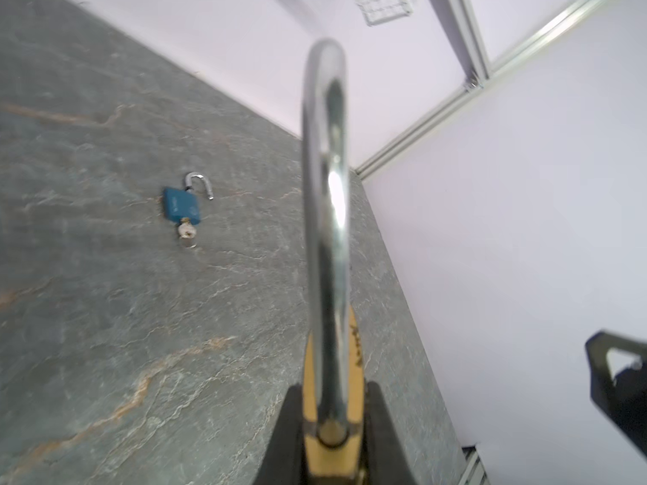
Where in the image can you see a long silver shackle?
[326, 210]

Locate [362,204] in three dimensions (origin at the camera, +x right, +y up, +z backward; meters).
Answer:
(0.107, 0.099, -0.787)

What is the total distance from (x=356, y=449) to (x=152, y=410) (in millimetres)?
247

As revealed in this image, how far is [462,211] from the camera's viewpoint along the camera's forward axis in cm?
71.6

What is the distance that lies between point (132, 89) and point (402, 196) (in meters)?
0.65

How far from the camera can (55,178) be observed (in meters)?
0.26

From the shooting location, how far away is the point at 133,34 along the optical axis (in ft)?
1.35

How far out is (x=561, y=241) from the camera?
595 mm

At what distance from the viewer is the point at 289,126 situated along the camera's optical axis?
648mm

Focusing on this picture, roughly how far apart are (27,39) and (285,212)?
0.35 m

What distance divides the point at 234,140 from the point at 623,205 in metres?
0.73

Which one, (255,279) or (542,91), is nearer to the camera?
(255,279)

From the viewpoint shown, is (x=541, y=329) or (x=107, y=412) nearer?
(x=107, y=412)

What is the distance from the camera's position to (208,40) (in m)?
0.47

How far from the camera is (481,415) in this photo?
0.65 metres

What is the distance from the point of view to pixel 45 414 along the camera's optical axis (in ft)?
0.64

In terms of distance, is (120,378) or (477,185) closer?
(120,378)

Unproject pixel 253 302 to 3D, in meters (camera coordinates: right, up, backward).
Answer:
(-0.088, -0.071, -0.365)
